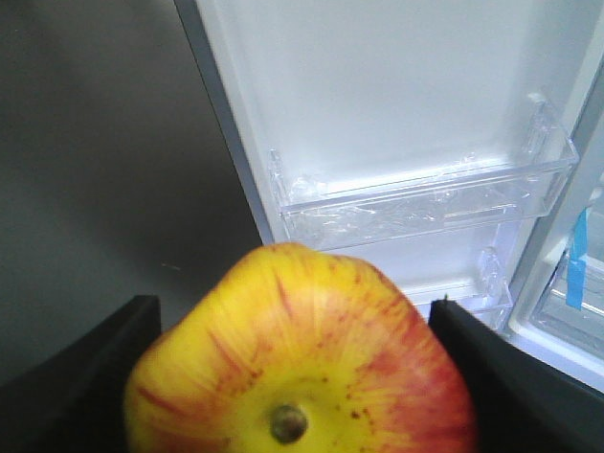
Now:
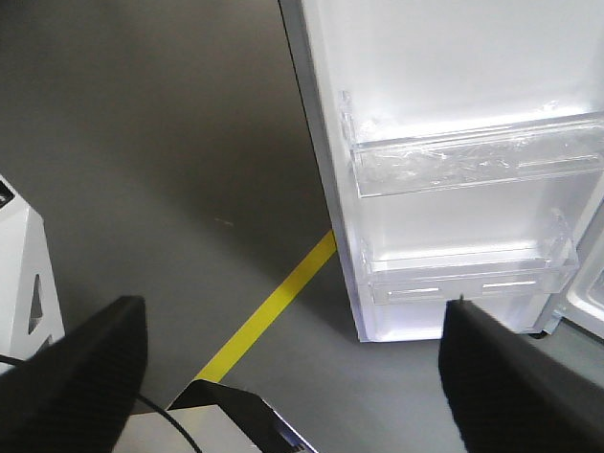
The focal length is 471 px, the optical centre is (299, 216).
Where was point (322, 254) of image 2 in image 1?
hidden
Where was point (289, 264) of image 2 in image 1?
hidden
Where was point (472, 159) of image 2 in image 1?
[400, 213]
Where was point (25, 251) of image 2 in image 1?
out of view
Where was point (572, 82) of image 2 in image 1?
[488, 136]
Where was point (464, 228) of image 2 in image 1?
[404, 271]
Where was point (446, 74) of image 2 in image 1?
[370, 132]
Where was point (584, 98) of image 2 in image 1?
[501, 149]
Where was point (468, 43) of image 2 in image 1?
[387, 104]
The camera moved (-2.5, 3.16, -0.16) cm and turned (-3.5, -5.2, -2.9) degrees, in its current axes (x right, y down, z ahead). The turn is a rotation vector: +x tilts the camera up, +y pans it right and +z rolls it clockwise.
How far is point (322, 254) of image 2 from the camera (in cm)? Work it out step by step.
Match in image 1: hidden, so can't triangulate
Depth: about 127.5 cm
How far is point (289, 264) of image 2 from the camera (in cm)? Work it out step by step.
Match in image 1: hidden, so can't triangulate
Depth: about 127.9 cm
